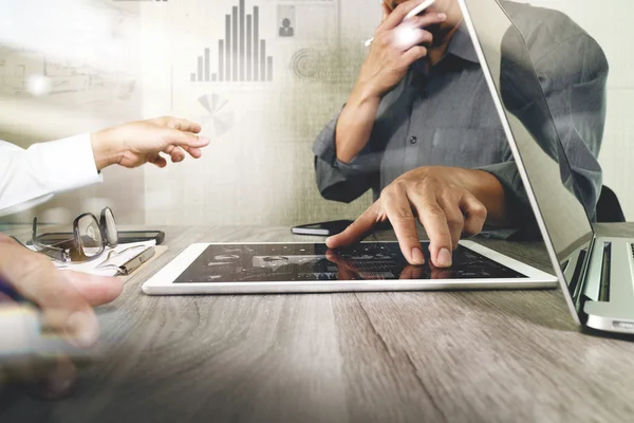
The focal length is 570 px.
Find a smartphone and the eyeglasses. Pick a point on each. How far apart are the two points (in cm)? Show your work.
Smartphone: pixel (122, 237), depth ≈ 63.2 cm
Eyeglasses: pixel (81, 238), depth ≈ 50.3 cm
Offset in the image plane ≈ 1.0 cm
Depth offset = 63.2 - 50.3 = 12.9 cm
Total distance = sqrt(offset in the image plane^2 + depth offset^2) = sqrt(1.0^2 + 12.9^2) = 12.9 cm
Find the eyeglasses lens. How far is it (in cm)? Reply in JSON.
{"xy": [90, 236], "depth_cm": 51.5}
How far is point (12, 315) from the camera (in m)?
0.290
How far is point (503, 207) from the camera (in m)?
0.705
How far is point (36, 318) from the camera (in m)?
0.289
